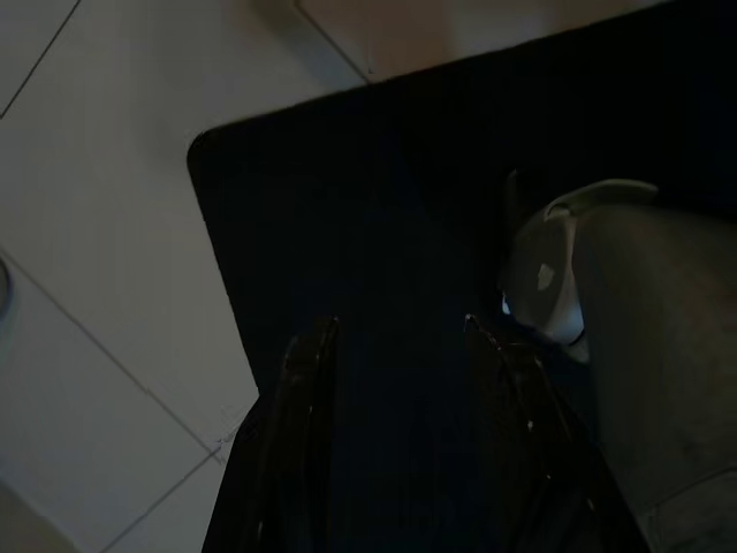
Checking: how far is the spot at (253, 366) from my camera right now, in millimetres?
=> 703
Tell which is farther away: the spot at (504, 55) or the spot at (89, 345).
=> spot at (89, 345)
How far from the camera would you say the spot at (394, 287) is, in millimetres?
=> 637
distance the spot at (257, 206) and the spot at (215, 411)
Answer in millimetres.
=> 334
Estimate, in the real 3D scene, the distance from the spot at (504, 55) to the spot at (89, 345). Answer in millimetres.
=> 744
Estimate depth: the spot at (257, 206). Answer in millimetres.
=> 646
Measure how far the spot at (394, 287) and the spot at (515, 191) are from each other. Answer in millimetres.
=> 199
